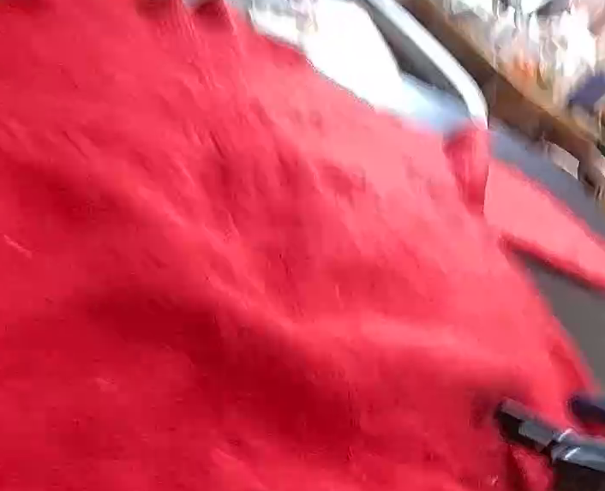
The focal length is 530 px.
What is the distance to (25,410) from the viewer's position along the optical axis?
0.472ft

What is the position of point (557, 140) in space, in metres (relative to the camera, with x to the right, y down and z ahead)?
(0.787, -0.369, 1.513)

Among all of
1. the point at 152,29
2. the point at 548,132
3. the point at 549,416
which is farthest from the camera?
the point at 548,132

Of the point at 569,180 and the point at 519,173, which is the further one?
the point at 569,180

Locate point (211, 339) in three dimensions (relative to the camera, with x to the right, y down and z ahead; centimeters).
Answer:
(-3.3, 3.4, 18.9)

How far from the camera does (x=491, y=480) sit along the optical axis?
0.228 metres

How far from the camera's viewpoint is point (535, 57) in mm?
1432

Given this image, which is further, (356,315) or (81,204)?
(356,315)

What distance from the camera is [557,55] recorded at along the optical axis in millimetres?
1461

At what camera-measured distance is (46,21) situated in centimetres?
29.5

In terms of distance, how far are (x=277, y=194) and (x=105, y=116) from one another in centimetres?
9.7

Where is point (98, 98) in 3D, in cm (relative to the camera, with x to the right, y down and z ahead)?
(-10.5, -8.4, 26.3)

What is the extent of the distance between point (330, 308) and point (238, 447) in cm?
8.9

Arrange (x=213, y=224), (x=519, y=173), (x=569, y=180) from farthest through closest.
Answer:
(x=569, y=180) → (x=519, y=173) → (x=213, y=224)

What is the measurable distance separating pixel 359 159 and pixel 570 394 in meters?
0.216

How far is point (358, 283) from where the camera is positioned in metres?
0.265

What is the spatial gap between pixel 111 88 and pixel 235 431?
20.1cm

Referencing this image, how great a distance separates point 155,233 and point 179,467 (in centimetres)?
9.6

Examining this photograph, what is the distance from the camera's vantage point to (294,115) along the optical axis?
0.356m

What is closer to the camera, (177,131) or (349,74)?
(177,131)

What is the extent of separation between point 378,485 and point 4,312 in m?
0.155

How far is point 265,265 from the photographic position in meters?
0.239

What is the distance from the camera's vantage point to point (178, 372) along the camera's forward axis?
0.580ft
